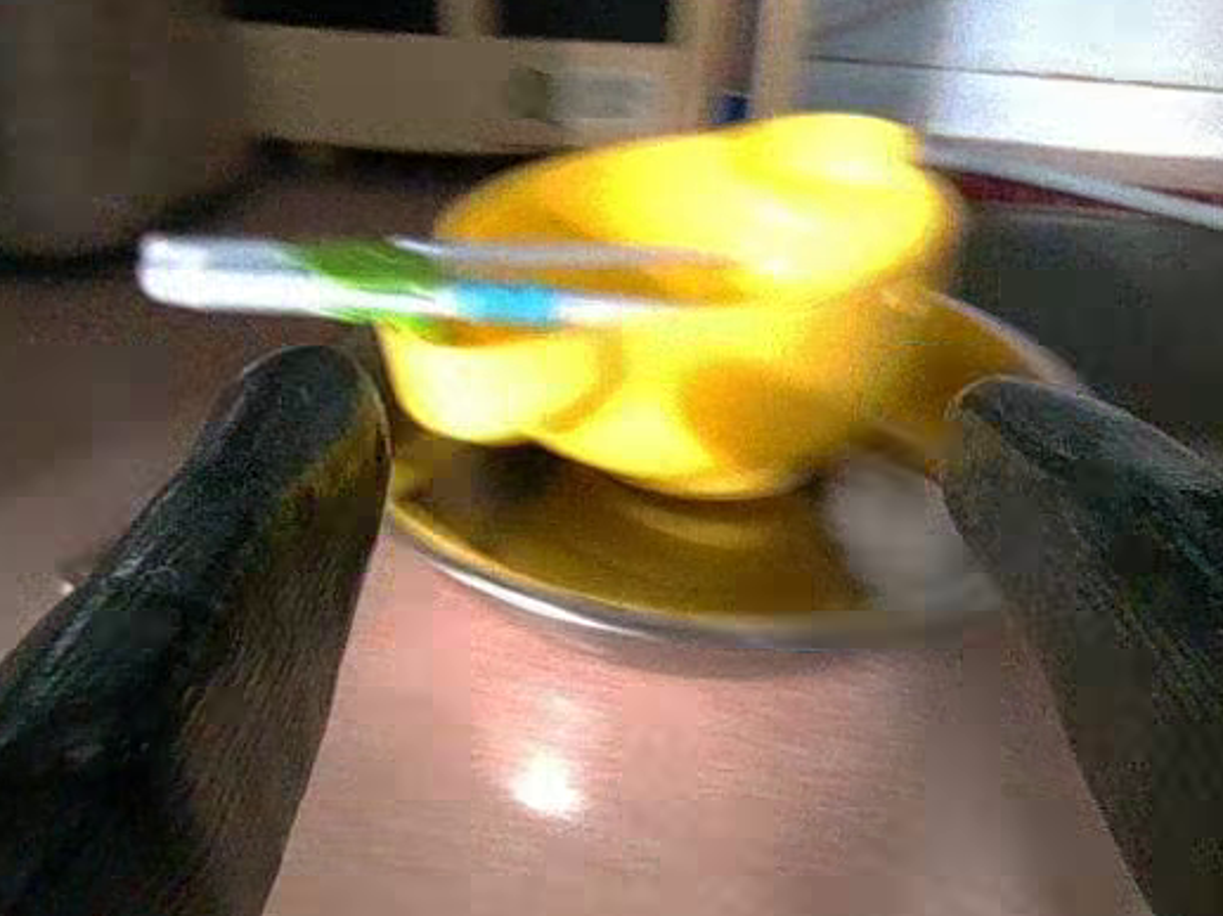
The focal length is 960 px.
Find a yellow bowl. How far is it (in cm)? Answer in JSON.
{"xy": [725, 396], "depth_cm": 16.5}
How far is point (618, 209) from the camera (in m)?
0.242
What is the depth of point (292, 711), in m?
0.074
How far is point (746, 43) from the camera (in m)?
0.344
